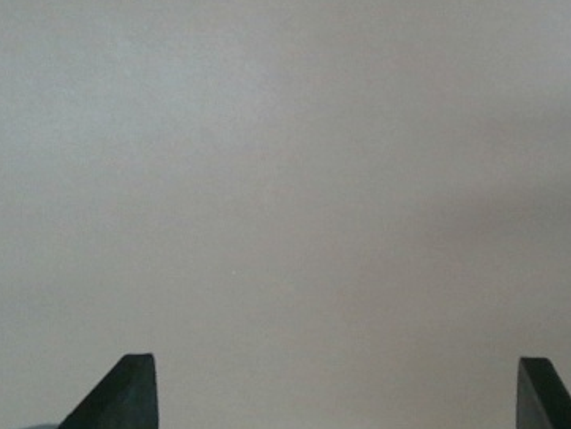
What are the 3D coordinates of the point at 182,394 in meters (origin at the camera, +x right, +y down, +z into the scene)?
(-0.101, 0.182, 0.660)

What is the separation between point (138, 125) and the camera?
0.611m

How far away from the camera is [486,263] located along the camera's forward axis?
59.7cm

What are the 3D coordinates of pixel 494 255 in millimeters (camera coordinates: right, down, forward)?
(208, 42, 594)

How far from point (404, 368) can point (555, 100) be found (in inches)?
12.12

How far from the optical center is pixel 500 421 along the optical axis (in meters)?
0.627

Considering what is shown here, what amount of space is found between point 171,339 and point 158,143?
197 millimetres

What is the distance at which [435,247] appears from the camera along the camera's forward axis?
1.967 feet

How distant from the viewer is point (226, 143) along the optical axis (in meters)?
0.604

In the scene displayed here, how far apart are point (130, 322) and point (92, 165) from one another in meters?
0.161

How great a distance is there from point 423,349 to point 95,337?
1.080ft

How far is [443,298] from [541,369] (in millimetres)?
485

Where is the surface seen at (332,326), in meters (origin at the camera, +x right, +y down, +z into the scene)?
(0.049, 0.112, 0.628)

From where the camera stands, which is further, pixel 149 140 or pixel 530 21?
pixel 149 140

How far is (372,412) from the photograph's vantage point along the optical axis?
64.0cm

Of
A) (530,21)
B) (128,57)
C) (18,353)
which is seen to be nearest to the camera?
(530,21)

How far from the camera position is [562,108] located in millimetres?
558

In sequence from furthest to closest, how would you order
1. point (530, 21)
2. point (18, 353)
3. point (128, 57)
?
point (18, 353) > point (128, 57) > point (530, 21)

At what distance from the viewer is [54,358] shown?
2.190 feet

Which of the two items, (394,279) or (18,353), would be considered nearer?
(394,279)

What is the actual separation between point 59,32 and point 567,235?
1.739 ft

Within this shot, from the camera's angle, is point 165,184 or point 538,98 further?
point 165,184

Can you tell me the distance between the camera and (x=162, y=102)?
1.982 ft
